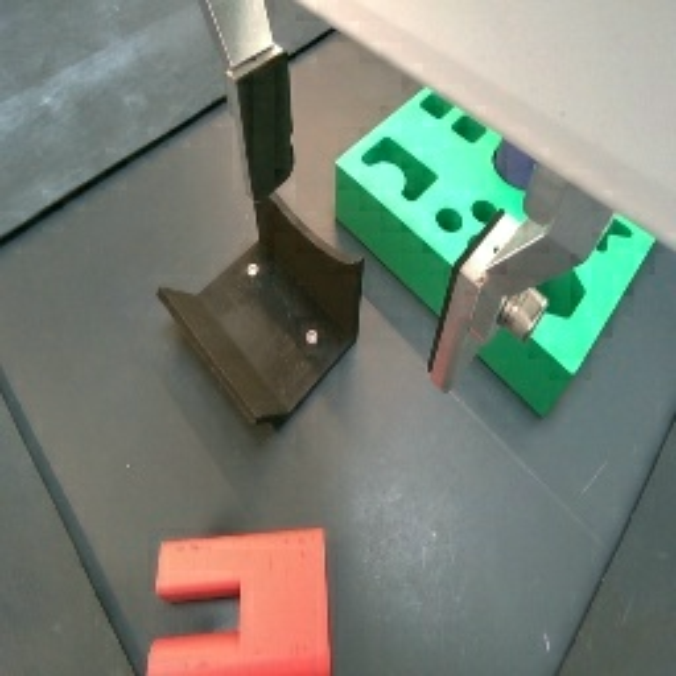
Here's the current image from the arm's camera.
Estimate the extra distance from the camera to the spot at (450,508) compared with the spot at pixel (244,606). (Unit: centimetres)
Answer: 4.9 centimetres.
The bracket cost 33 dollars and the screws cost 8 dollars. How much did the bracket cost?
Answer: 33 dollars
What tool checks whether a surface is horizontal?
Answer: A spirit level
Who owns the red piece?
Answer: I can't tell from the photo who owns it.
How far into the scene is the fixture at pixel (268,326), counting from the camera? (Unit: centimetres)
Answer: It's 34.2 centimetres away.
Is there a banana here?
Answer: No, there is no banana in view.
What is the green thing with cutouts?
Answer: It is a block or board with variously shaped holes in its top.
